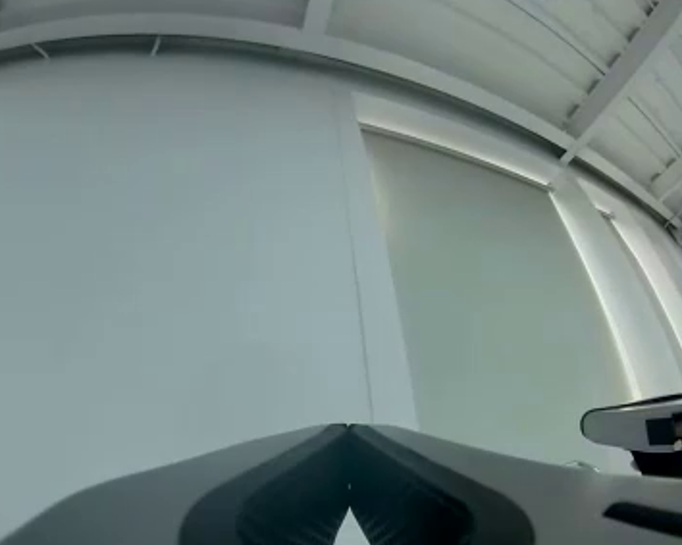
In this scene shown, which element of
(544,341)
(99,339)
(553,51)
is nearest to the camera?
(99,339)

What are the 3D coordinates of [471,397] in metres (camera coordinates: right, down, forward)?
(0.394, 0.382, 0.789)

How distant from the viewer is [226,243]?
0.623m

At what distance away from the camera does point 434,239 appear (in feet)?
3.692

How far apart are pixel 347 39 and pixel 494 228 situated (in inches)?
49.23

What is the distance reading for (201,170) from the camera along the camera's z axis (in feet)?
2.391

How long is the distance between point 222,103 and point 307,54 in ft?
2.379

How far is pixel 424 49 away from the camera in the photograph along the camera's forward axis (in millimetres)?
1369

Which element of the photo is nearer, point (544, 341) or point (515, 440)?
point (515, 440)

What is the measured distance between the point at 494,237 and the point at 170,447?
142.0 centimetres

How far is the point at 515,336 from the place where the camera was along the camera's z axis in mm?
985

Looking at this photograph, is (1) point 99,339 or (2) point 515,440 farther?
(2) point 515,440

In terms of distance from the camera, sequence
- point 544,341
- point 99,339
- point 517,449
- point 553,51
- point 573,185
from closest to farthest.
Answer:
point 99,339 < point 517,449 < point 544,341 < point 553,51 < point 573,185

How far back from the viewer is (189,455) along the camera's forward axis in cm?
38.6

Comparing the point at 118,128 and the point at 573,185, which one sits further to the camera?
the point at 573,185

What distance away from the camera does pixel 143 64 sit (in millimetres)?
1003

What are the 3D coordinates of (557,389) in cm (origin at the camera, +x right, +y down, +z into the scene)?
(84.0, 45.5, 90.9)

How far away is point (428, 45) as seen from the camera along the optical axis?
4.429 ft

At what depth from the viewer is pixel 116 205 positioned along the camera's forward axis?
59.6cm

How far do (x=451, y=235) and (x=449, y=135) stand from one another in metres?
0.728

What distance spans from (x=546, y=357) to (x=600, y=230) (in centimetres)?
127.6

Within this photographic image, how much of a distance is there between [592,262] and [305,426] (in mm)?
2039

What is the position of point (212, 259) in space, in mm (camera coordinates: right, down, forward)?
(-272, -30, 593)
